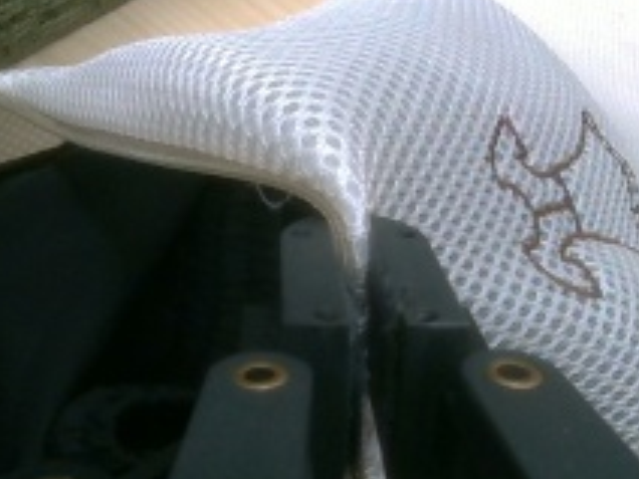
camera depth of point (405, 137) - 14.1 centimetres
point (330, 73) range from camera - 13.1 centimetres
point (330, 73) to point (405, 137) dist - 2.2 centimetres
